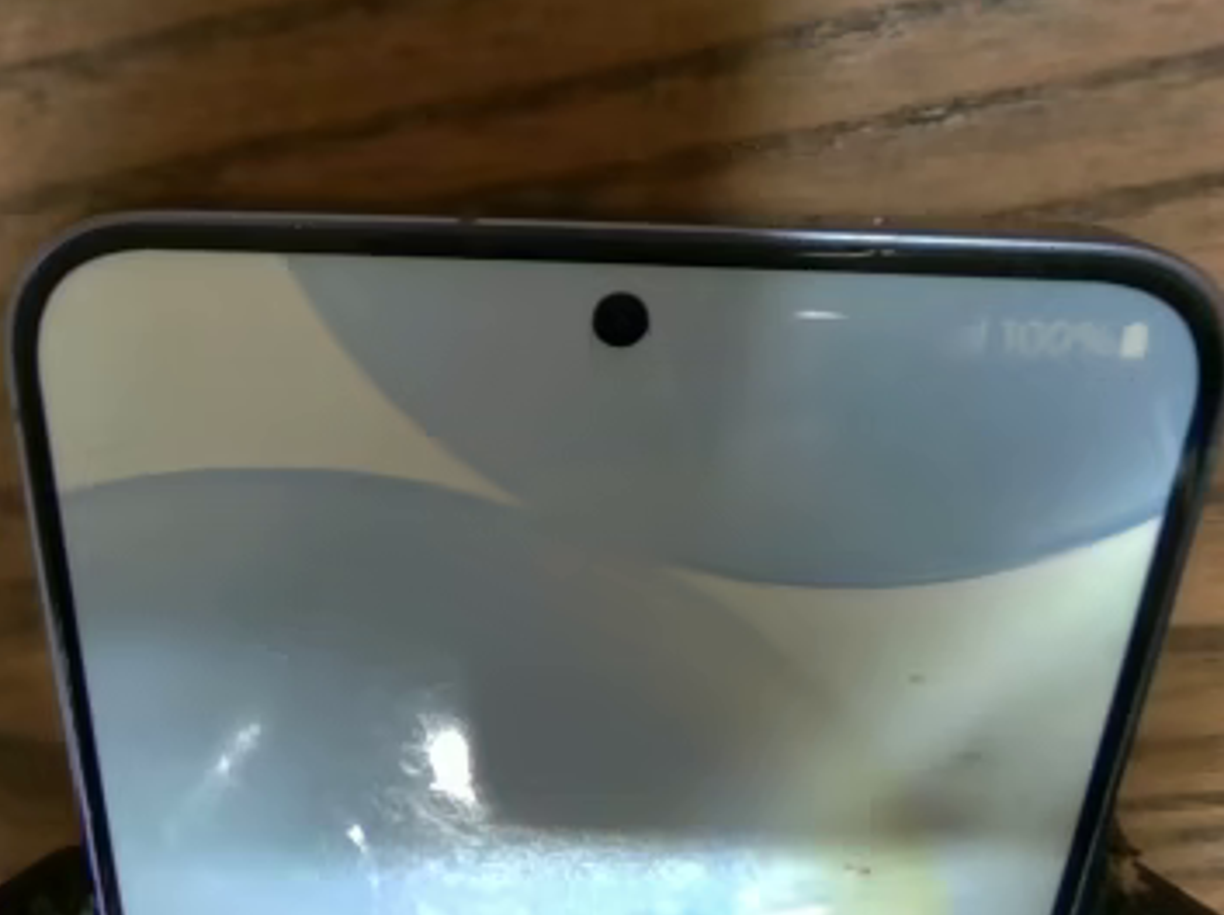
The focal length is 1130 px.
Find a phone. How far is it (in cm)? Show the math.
Pixel: (612, 545)
Endpoints: (60, 672), (1145, 672)
Apparent span = 1145 - 60 = 1085 px
True span ≈ 7.9 cm
Depth = focal length × true span / apparent span = 1130 × 7.9 / 1085 = 8.2 cm
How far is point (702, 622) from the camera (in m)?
0.080
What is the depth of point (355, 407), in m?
0.075
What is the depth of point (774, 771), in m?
0.084
